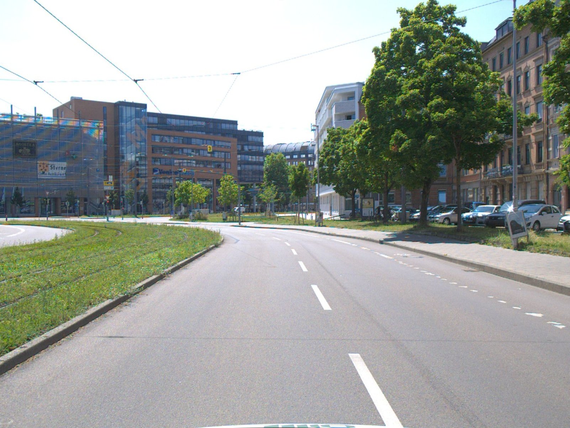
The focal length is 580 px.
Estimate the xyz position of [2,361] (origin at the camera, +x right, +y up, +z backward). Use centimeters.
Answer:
(-267, -133, -542)

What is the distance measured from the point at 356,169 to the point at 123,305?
44220 mm

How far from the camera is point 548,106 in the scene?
49.1 ft

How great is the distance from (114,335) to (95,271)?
6918 mm

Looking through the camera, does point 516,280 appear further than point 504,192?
No

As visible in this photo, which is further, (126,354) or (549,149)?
(549,149)

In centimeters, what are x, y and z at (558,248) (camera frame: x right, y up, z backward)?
(864, -103, -1832)

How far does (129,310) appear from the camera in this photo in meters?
8.99

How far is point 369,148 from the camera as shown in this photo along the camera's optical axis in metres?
32.7

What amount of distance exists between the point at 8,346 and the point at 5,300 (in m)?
3.65

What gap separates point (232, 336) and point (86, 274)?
700cm

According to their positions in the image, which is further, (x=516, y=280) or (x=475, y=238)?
(x=475, y=238)

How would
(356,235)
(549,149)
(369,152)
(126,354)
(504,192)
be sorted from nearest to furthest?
(126,354) < (369,152) < (356,235) < (549,149) < (504,192)

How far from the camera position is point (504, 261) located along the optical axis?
55.0 ft

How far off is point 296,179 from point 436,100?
31.8m

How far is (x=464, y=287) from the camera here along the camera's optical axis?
40.6 feet

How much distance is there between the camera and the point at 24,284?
11503 millimetres

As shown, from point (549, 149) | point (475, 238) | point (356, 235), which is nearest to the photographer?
point (475, 238)

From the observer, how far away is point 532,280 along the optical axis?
43.4ft

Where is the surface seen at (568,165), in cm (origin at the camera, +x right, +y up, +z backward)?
(2294, 375, -4675)

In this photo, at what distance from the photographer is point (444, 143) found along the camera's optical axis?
26983mm

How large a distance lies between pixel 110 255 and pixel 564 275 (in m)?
13.0

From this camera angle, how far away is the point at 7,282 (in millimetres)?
12091
